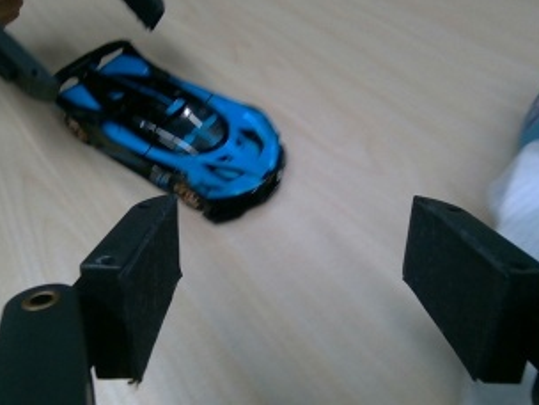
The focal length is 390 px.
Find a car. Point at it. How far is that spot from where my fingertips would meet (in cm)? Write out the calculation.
Where the fingertips would meet: at (285, 214), depth ≈ 11.2 cm
Car: at (194, 139), depth ≈ 21.0 cm
Ahead = object depth − fingertip depth = 21.0 − 11.2 = 9.8 cm
Right of the fingertips ≈ -4.2 cm
Down from the fingertips ≈ -3.5 cm
Total distance = √(ahead² + right² + down²) = √(9.8² + (-4.2)² + (-3.5)²) = 11.2 cm
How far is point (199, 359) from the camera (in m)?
0.16
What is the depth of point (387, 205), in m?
0.21
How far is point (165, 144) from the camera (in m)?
0.21
